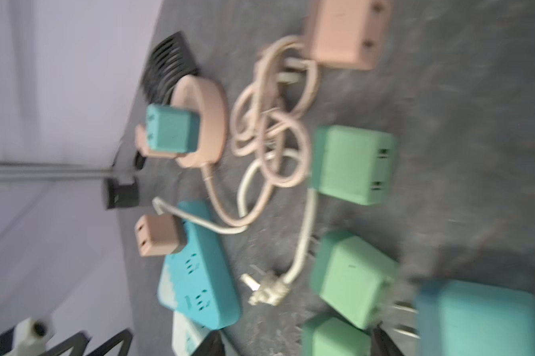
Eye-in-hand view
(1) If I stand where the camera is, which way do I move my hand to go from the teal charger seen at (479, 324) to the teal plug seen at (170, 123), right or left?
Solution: left
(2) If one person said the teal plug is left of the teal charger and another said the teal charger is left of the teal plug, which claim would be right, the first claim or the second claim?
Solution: the first claim
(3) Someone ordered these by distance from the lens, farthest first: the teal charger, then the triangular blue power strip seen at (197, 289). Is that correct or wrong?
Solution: wrong
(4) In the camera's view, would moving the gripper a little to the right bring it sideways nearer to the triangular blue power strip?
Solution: no
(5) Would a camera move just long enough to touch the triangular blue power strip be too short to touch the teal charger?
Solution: no
